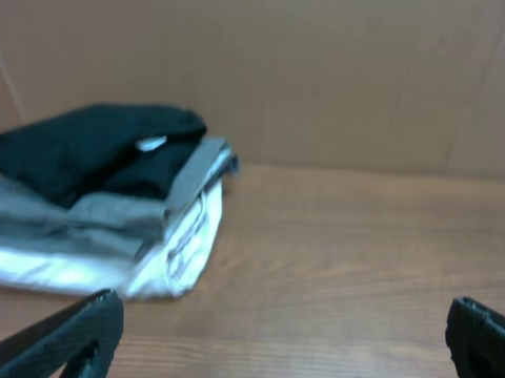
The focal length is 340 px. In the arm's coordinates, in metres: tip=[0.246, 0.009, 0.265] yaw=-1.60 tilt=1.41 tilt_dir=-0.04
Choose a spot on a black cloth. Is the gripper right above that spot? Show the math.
Black cloth: pixel (72, 155)
Spot straight below the gripper: below the image
Error right in the image ≈ -0.217 m
Error up in the image ≈ 0.255 m
Image right, in the arm's axes = (cos(yaw), sin(yaw)) = (cos(-1.60), sin(-1.60)) = (-0.029, -1.000)
Image up, in the arm's axes = (-sin(yaw), cos(yaw)) = (1.000, -0.029)
Move = error right × image right + error up × image up = -0.217 × (-0.029, -1.000) + 0.255 × (1.000, -0.029) = (0.261, 0.210) m
Goal = tip + move = (0.246, 0.009) + (0.261, 0.210) = (0.507, 0.219) m
Length of the move = √(0.261² + 0.210²) = 0.335 m
Lined up (within 0.02 m)? 0.335 ≥ 0.02, so no
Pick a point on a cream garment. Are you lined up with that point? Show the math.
Cream garment: pixel (161, 276)
Spot straight below the gripper: below the image
Error right in the image ≈ -0.116 m
Error up in the image ≈ 0.201 m
Image right, in the arm's axes = (cos(yaw), sin(yaw)) = (cos(-1.60), sin(-1.60)) = (-0.029, -1.000)
Image up, in the arm's axes = (-sin(yaw), cos(yaw)) = (1.000, -0.029)
Move = error right × image right + error up × image up = -0.116 × (-0.029, -1.000) + 0.201 × (1.000, -0.029) = (0.204, 0.110) m
Goal = tip + move = (0.246, 0.009) + (0.204, 0.110) = (0.450, 0.119) m
Length of the move = √(0.204² + 0.110²) = 0.232 m
Lined up (within 0.02 m)? 0.232 ≥ 0.02, so no
